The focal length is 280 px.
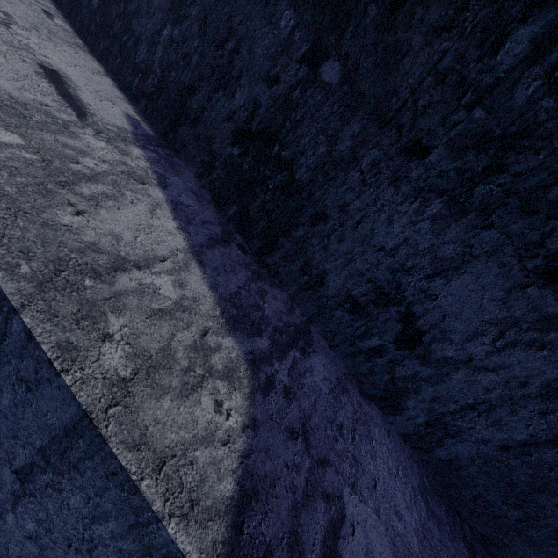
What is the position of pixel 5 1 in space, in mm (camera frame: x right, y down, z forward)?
(-3000, -3047, 3086)

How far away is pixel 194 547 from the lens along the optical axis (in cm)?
133

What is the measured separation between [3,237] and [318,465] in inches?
101

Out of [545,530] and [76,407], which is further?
[545,530]

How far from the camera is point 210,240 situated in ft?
9.96

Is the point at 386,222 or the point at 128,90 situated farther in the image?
the point at 128,90

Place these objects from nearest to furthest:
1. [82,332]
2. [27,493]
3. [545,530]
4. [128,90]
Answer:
[82,332], [27,493], [545,530], [128,90]

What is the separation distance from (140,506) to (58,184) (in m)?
2.15

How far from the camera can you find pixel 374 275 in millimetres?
3037

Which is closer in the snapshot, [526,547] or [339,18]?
[339,18]

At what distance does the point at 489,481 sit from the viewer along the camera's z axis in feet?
9.97

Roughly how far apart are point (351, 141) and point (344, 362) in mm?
2464

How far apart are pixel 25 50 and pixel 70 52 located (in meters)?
0.78

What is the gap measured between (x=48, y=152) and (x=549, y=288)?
13.8 feet

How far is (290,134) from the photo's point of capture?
306 cm

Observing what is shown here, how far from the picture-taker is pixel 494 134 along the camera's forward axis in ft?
6.94

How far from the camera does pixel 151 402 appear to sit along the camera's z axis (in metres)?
1.59

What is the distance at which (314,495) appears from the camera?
6.47 ft

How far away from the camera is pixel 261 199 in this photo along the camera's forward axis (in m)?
3.37

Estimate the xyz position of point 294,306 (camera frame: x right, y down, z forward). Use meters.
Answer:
(0.19, 0.34, 3.46)

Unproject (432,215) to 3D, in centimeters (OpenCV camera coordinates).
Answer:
(147, -60, 269)

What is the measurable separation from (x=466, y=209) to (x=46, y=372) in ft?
10.7

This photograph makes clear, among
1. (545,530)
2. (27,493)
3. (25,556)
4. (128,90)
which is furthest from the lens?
(128,90)
